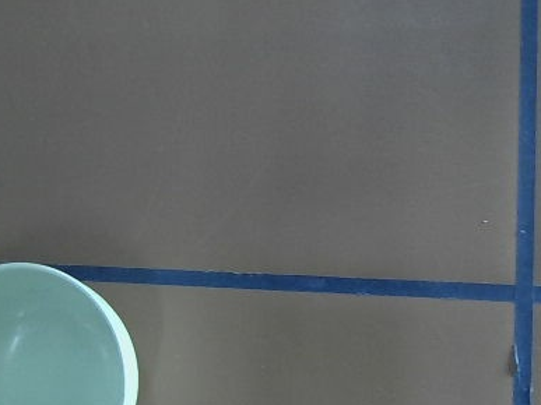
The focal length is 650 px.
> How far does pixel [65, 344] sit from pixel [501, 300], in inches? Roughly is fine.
Looks like 11 inches.
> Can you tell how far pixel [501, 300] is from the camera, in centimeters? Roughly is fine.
36 centimeters, roughly.
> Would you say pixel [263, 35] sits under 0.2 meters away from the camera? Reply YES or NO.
NO
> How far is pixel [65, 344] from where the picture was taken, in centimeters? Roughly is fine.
About 41 centimeters from the camera.
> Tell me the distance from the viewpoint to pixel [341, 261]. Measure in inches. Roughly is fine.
Its depth is about 15 inches.
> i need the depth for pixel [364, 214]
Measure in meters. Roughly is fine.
About 0.39 meters.
